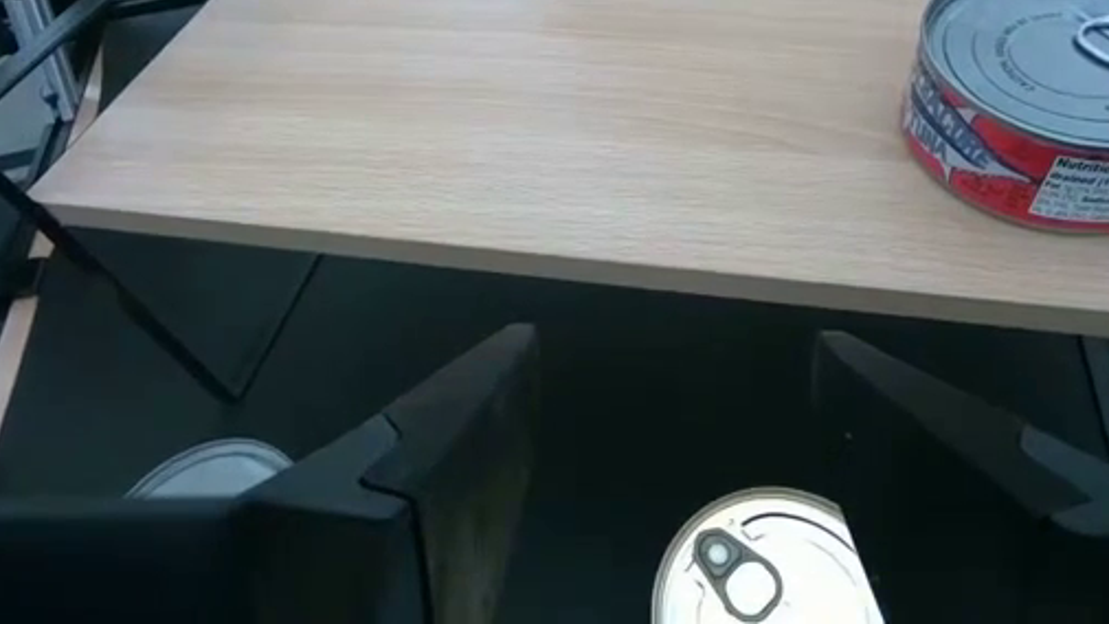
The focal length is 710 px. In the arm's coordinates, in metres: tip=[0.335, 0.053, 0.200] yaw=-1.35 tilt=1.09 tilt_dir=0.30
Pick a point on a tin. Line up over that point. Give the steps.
Tin: pixel (769, 565)
Spot straight below the gripper: (702, 500)
Error right in the picture ≈ 0.018 m
Error up in the picture ≈ 0.016 m (as if seen from straight overhead; perspective puts the point's pixel below the landing spot)
Picture right, in the arm's axes = (cos(yaw), sin(yaw)) = (cos(-1.35), sin(-1.35)) = (0.219, -0.976)
Picture up, in the arm's axes = (-sin(yaw), cos(yaw)) = (0.976, 0.219)
Move = error right * picture right + error up * picture up = 0.018 * (0.219, -0.976) + 0.016 * (0.976, 0.219) = (0.020, -0.014) m
New position = tip + move = (0.335, 0.053) + (0.020, -0.014) = (0.355, 0.039) m
Length of the move = sqrt(0.020^2 + (-0.014)^2) = 0.024 m
Lined up to begin with (within 0.02 m)? 0.024 >= 0.02, so no
